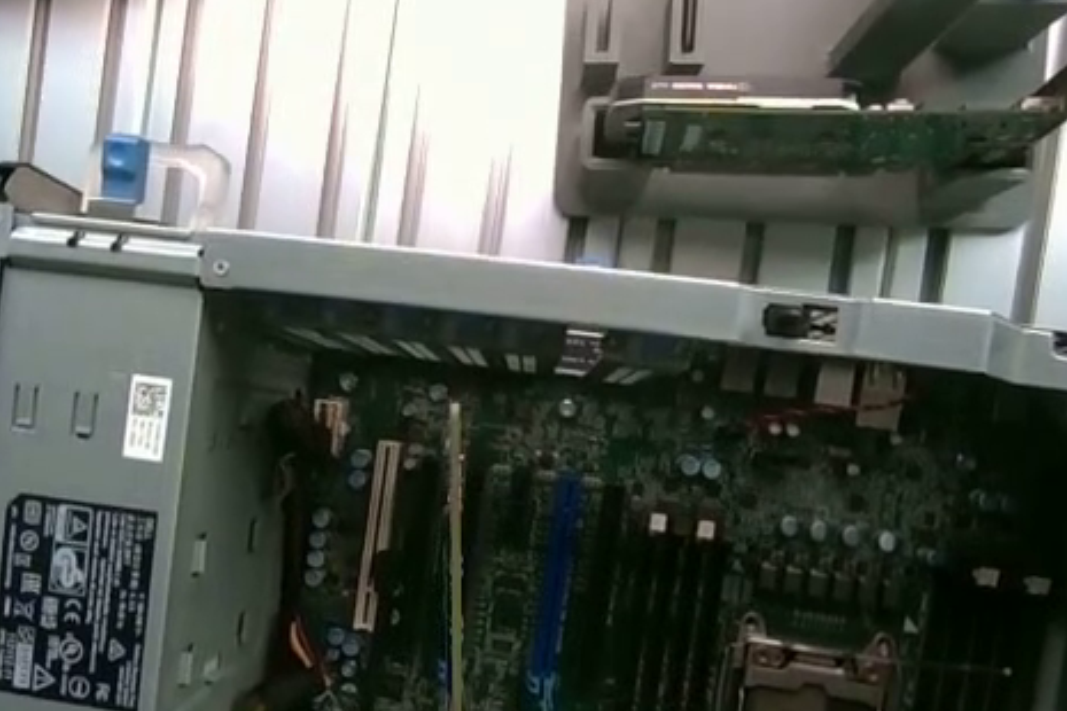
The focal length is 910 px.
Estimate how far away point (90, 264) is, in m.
0.274
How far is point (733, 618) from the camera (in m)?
0.397
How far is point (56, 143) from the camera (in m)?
0.447
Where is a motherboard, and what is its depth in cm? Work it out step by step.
Position in the image: (753, 592)
Opposite edges: (304, 566), (1034, 645)
Size in pixels = √((1034 − 304)² + (645 − 566)²) = 734 px
Actual size ≈ 31.8 cm
Distance from the camera = focal length × actual size / size in pixels = 910 × 31.8 / 734 = 39.4 cm
